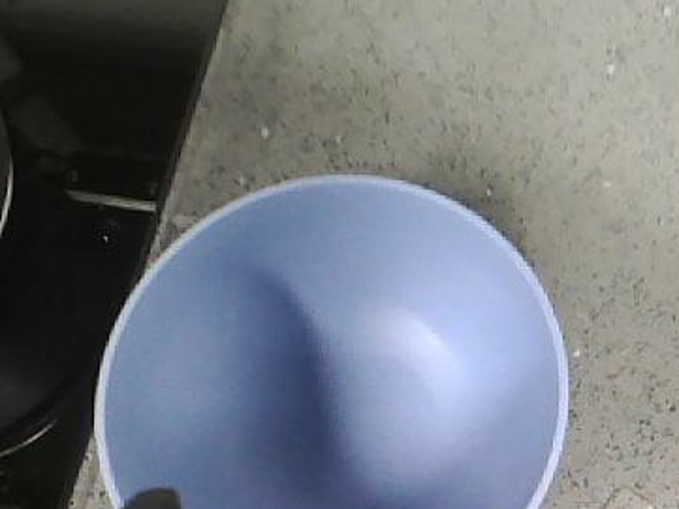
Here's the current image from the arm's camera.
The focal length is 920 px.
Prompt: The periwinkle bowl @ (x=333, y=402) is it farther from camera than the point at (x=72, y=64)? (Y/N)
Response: N

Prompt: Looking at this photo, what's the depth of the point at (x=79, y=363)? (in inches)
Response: around 15.0 in

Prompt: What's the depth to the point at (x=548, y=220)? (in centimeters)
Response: around 38.1 cm

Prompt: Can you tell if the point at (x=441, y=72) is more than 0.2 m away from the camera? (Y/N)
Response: Y

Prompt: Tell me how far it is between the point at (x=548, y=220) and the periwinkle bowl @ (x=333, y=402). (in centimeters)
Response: around 11.8 cm

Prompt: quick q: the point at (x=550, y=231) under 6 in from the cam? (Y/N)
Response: N

